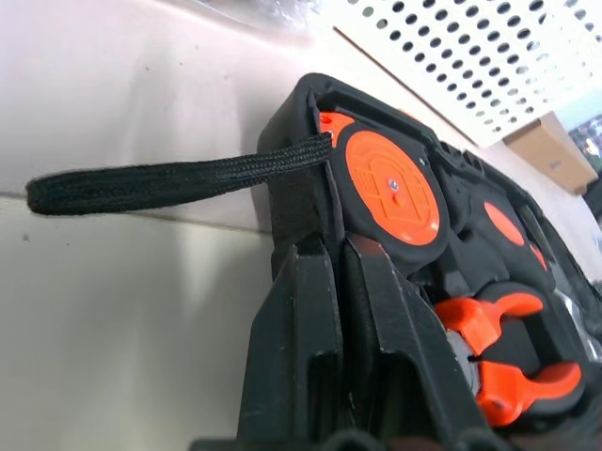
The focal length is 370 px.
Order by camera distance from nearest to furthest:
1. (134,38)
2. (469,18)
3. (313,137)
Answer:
(313,137)
(134,38)
(469,18)

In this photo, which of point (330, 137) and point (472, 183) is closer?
point (330, 137)

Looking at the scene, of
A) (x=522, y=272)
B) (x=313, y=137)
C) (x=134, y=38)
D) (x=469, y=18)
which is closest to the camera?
(x=313, y=137)

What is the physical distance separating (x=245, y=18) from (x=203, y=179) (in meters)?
0.13

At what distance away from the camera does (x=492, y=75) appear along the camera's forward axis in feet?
0.95

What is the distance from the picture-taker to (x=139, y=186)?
7.1 cm

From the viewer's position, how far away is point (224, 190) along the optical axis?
0.08 m

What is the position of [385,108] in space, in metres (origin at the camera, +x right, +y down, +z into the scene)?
(0.036, -0.050, 0.157)

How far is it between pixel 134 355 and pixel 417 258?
82mm

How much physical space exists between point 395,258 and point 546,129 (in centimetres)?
44.1

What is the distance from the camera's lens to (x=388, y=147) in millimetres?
136

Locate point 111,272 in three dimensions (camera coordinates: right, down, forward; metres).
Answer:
(-0.047, 0.012, 0.093)

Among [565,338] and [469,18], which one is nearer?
[565,338]

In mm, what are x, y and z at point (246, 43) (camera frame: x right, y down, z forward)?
(-25, -87, 174)

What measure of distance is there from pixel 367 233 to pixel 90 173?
6.9cm

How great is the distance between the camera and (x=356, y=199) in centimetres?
10.8

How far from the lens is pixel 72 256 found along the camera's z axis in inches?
3.52

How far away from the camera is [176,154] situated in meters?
0.12

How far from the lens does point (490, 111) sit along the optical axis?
0.32m

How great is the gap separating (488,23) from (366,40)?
85 mm

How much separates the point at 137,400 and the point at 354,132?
0.10m

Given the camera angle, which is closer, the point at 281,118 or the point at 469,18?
the point at 281,118

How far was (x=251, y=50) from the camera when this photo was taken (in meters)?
0.17
